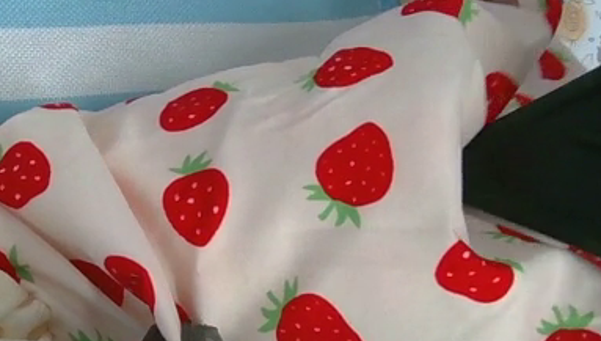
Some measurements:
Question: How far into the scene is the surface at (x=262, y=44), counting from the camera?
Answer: 21.5 centimeters.

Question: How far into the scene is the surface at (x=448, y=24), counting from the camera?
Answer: 16.9 centimeters.

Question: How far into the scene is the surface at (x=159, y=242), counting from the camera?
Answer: 13.7 centimeters.

